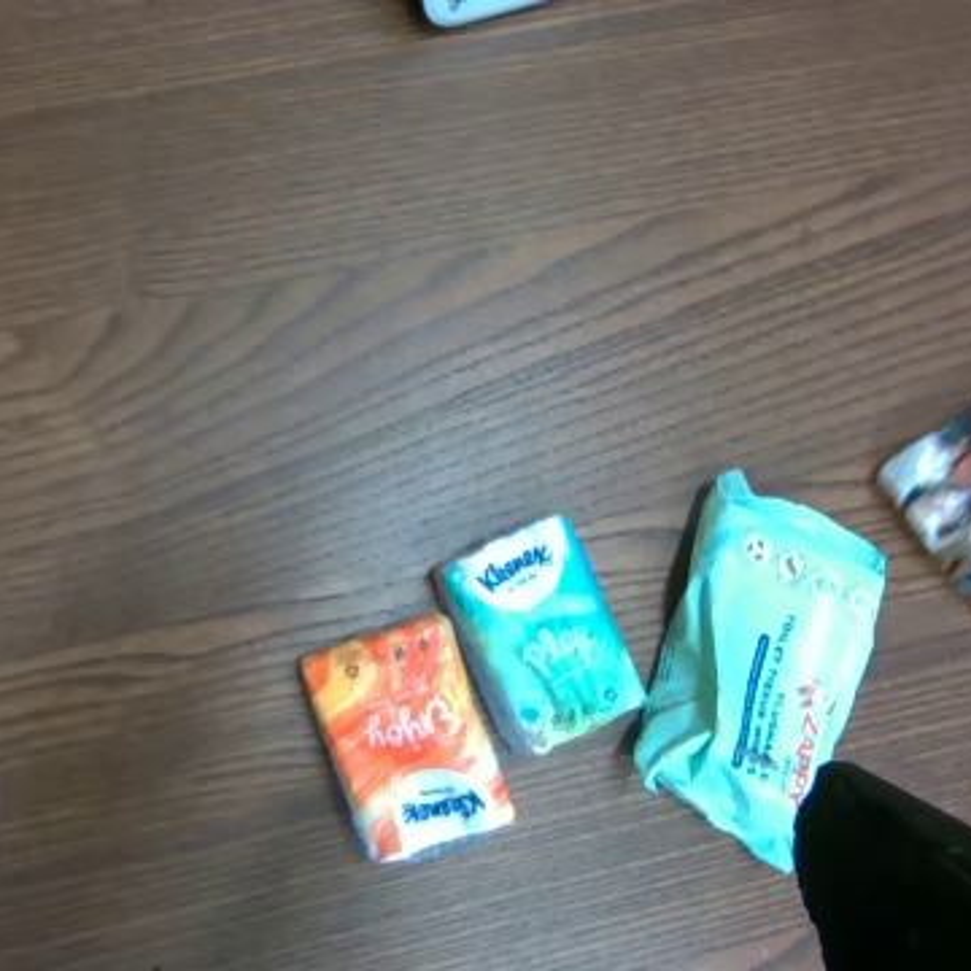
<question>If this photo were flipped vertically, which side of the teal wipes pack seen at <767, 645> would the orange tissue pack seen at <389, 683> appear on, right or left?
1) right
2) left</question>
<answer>2) left</answer>
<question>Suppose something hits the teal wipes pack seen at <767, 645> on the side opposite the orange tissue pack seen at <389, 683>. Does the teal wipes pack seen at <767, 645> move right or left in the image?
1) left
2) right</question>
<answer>1) left</answer>
